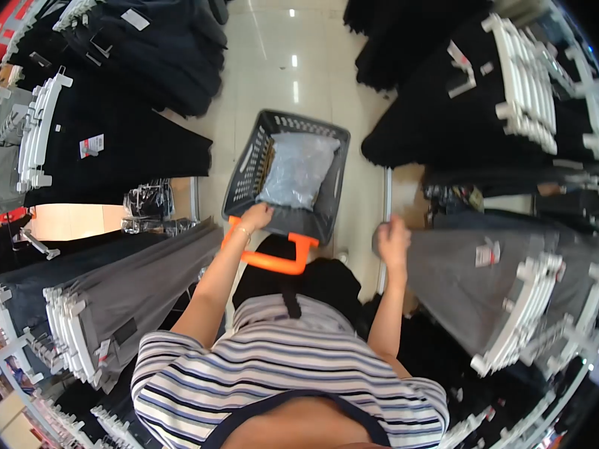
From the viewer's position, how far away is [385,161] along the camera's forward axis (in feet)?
4.220

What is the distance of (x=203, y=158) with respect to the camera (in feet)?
3.847

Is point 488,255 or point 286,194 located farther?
point 286,194

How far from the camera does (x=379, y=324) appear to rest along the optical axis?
1.445ft

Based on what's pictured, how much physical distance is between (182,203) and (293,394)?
4.724 ft

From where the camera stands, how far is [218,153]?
135.7 centimetres

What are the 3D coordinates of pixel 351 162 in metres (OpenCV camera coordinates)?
(0.337, -0.397, 1.420)

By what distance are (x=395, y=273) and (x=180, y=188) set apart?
137.8 cm

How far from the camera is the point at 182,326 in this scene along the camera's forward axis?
0.279 m

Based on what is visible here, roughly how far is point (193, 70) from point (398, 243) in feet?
3.877

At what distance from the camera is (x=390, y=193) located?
1383 mm

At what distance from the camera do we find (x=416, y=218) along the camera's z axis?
1.367 metres

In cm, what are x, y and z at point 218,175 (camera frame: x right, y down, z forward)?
(-52.4, -31.7, 141.5)

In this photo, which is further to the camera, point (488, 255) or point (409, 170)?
point (409, 170)

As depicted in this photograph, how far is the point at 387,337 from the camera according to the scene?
0.422 meters

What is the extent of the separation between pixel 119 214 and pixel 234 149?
1002 mm

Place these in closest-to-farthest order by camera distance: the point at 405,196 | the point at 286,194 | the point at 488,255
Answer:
the point at 488,255 → the point at 286,194 → the point at 405,196

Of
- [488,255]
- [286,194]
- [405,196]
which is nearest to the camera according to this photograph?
[488,255]

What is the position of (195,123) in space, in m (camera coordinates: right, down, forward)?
(-0.681, -0.679, 1.318)

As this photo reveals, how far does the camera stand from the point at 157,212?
130.9 cm

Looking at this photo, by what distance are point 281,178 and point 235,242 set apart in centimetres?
73.6

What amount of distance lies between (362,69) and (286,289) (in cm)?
128.5
